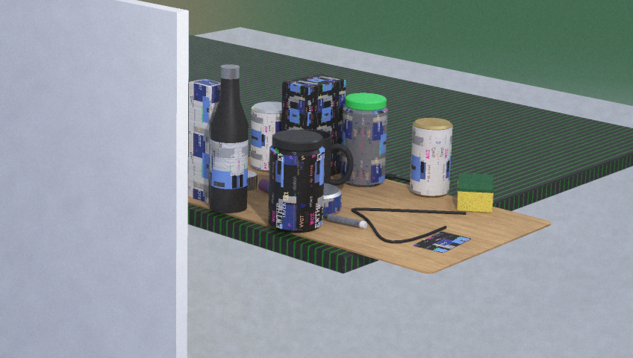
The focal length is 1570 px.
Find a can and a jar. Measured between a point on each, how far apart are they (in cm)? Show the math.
Can: pixel (431, 157), depth ~ 256.9 cm
Jar: pixel (296, 181), depth ~ 236.7 cm
Offset across the image ~ 22.1 cm
Depth offset = 256.9 - 236.7 = 20.2 cm
Distance = sqrt(offset across the image**2 + depth offset**2) = sqrt(22.1**2 + 20.2**2) = 29.9 cm
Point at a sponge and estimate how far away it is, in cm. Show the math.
Position in the image: (475, 192)
Edge pixels: (457, 192), (492, 193)
Size in pixels = sqrt((492 - 457)**2 + (193 - 192)**2) = 35 px
True size ~ 5.7 cm
Distance from the camera = focal length * true size / size in pixels = 1570 * 5.7 / 35 = 255.7 cm
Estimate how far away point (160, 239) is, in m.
2.03
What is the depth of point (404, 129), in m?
3.03
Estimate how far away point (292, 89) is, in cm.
263.3
